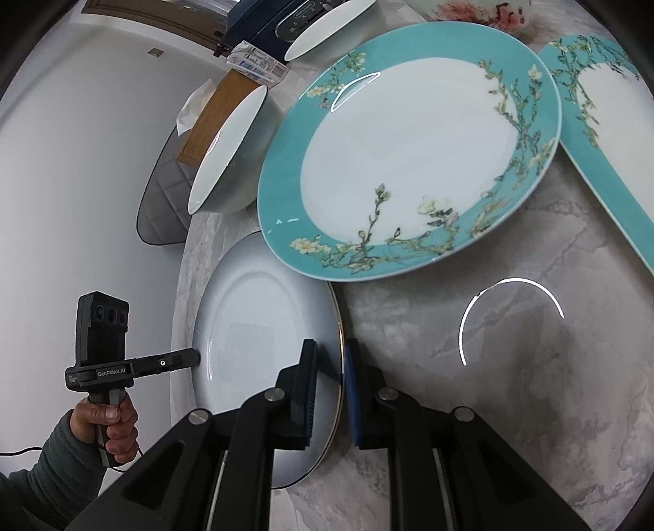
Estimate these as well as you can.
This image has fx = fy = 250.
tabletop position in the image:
[510, 409]
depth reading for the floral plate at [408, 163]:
13.3 centimeters.
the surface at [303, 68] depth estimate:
31.1 centimeters.
